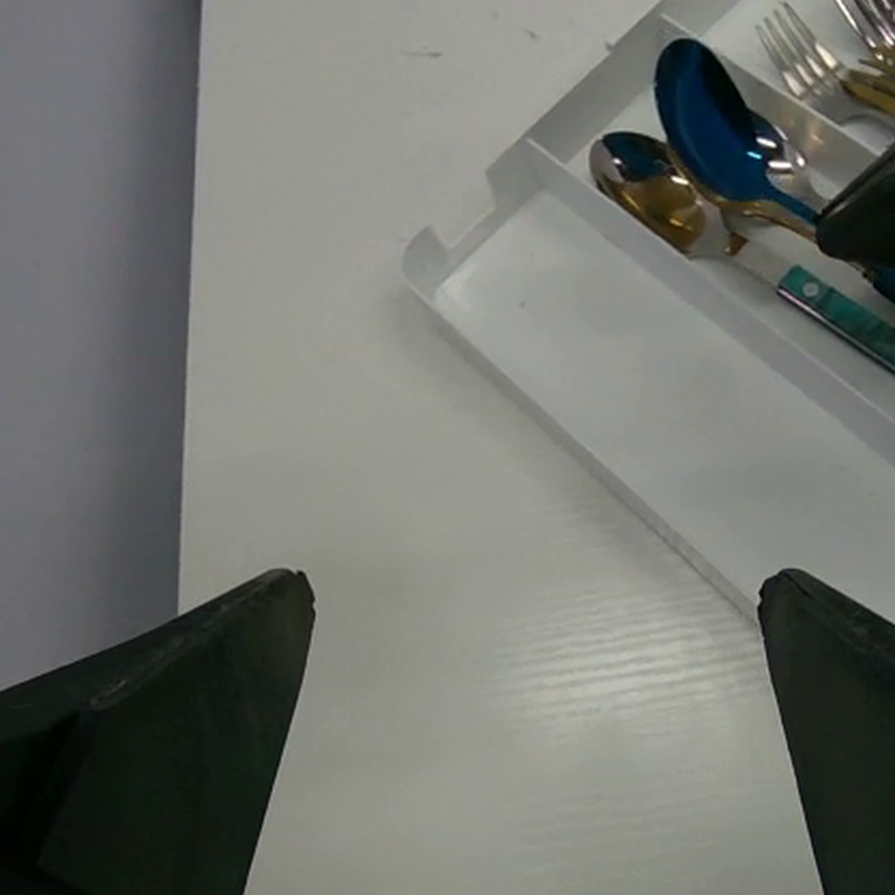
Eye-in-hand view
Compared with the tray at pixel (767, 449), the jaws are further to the left in the image.
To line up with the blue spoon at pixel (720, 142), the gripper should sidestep right.
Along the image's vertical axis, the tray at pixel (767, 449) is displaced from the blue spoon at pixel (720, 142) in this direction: down.
